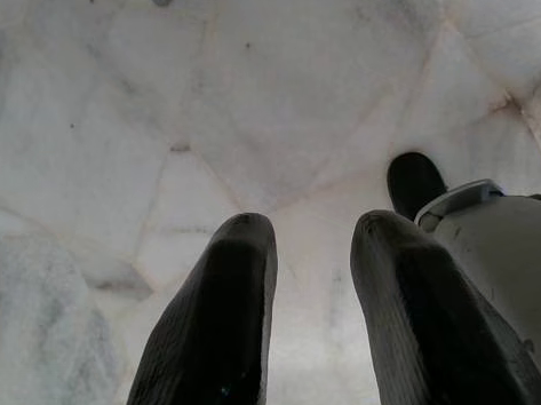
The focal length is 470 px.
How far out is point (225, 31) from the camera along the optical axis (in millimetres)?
687

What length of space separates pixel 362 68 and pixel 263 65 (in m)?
0.143

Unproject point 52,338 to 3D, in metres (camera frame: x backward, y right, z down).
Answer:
(-0.823, -0.385, 0.239)

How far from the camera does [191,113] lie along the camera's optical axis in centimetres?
71.3

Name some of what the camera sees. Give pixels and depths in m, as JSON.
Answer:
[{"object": "pale stone floor", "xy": [288, 58], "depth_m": 0.668}]

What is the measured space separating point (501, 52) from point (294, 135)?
29.7 cm

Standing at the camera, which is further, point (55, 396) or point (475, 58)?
point (55, 396)

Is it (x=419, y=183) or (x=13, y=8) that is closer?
(x=419, y=183)

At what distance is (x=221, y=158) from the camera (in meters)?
0.707

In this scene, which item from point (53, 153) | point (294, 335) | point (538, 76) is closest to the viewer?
point (538, 76)

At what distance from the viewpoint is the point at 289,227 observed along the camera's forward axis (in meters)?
0.687

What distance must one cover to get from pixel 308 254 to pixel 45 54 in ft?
1.838

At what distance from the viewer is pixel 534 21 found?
584 mm

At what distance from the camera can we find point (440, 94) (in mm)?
619

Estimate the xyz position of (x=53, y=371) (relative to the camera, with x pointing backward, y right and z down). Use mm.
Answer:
(-829, -385, 299)

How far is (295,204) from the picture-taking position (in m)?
0.683

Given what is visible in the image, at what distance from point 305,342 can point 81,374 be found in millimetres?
407

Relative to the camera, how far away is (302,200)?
26.73 inches
